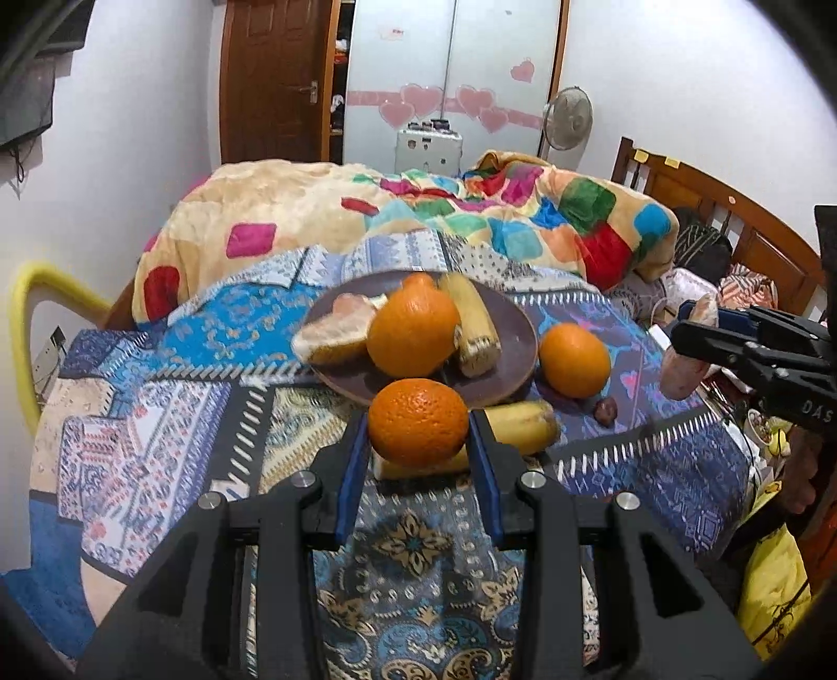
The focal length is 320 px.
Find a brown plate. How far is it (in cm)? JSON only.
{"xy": [359, 381], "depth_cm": 22.1}
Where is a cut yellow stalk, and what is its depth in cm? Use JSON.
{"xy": [477, 341], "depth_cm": 22.6}
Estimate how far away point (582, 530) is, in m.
0.060
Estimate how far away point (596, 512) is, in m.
0.064
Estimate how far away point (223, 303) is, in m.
0.364
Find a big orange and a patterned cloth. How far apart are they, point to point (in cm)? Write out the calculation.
Big orange: at (417, 416), depth ~ 10.1 cm
Patterned cloth: at (539, 213), depth ~ 77.8 cm
Offset across the image ~ 48.2 cm
Depth offset = 77.8 - 10.1 = 67.7 cm
Distance = sqrt(offset across the image**2 + depth offset**2) = sqrt(48.2**2 + 67.7**2) = 83.1 cm
